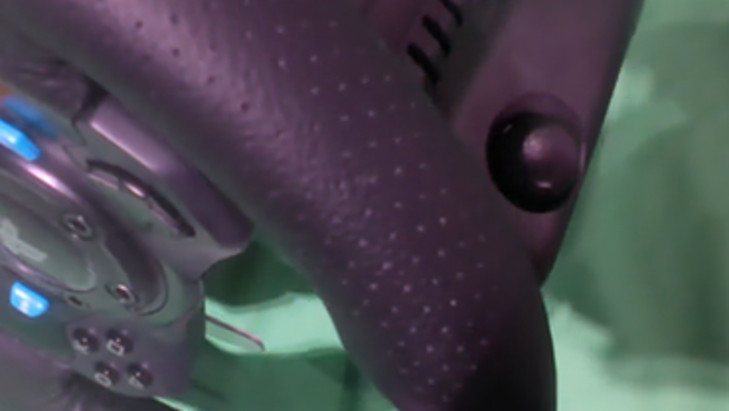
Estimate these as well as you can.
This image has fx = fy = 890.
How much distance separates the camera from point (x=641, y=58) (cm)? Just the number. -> 39.3
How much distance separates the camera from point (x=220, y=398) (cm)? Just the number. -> 41.5
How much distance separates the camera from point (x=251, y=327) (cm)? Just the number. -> 41.1
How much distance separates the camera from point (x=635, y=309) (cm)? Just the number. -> 41.2
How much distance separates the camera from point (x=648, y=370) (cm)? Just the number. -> 41.7
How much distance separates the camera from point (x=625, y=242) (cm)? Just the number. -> 40.6
